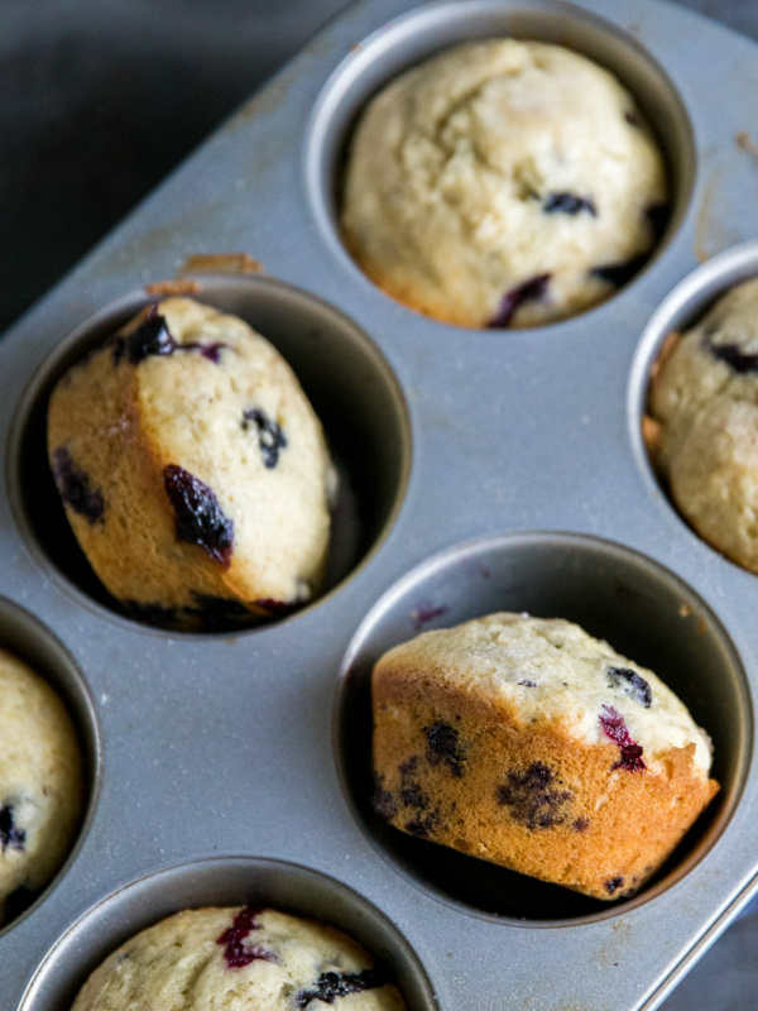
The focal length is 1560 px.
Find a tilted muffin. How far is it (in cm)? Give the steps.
Location: (537, 752)
Edges: (373, 691), (701, 810)
Size in the image = √((701 − 373)² + (810 − 691)²) = 349 px
Real size ≈ 5.9 cm
Depth = focal length × real size ÷ size in the image = 1560 × 5.9 ÷ 349 = 26.4 cm
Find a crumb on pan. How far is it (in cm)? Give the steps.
Location: (221, 263)
Edges: (183, 263), (263, 266)
Size in the image = √((263 − 183)² + (266 − 263)²) = 80 px
Real size ≈ 1.6 cm
Depth = focal length × real size ÷ size in the image = 1560 × 1.6 ÷ 80 = 31.2 cm
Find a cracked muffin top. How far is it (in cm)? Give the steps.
Location: (503, 186)
Edges: (344, 196), (665, 173)
Size in the image = √((665 − 344)² + (196 − 173)²) = 322 px
Real size ≈ 6.6 cm
Depth = focal length × real size ÷ size in the image = 1560 × 6.6 ÷ 322 = 32.0 cm
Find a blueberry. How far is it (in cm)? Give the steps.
Location: (198, 514)
Edges: (167, 465), (229, 565)
Size in the image = √((229 − 167)² + (565 − 465)²) = 118 px
Real size ≈ 2.1 cm
Depth = focal length × real size ÷ size in the image = 1560 × 2.1 ÷ 118 = 27.8 cm
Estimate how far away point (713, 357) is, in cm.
30.2
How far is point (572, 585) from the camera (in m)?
0.299
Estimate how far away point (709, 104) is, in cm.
32.7
